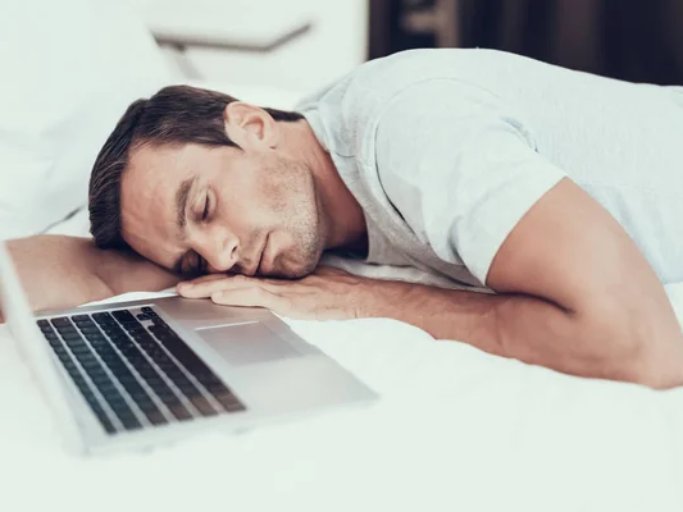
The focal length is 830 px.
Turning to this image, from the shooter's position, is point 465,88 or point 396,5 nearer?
point 465,88

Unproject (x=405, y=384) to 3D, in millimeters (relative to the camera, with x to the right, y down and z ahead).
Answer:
(61, 123, 793)

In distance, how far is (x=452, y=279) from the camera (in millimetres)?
1181

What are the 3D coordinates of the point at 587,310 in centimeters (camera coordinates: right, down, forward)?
(25, 6, 84)

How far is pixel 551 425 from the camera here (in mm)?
703

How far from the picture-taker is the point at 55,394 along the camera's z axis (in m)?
0.64

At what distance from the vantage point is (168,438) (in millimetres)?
663

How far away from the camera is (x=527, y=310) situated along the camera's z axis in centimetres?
91

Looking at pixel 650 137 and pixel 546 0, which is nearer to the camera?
pixel 650 137

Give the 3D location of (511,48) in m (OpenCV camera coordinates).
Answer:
(0.43, -0.53, 2.10)

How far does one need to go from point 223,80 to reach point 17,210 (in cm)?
104

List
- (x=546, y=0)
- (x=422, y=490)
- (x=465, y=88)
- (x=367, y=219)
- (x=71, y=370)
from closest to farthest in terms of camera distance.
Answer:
1. (x=422, y=490)
2. (x=71, y=370)
3. (x=465, y=88)
4. (x=367, y=219)
5. (x=546, y=0)

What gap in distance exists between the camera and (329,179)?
122 centimetres

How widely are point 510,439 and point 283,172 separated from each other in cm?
59

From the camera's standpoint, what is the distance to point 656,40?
192cm

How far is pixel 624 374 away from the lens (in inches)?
32.6

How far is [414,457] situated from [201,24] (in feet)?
6.05

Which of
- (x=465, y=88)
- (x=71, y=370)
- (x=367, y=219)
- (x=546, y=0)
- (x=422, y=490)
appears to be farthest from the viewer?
(x=546, y=0)

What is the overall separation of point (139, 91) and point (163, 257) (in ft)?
1.85

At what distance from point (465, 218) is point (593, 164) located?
0.28 metres

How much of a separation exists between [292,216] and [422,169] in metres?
0.26

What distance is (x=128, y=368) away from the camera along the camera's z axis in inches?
32.0

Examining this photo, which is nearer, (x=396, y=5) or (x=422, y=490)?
(x=422, y=490)
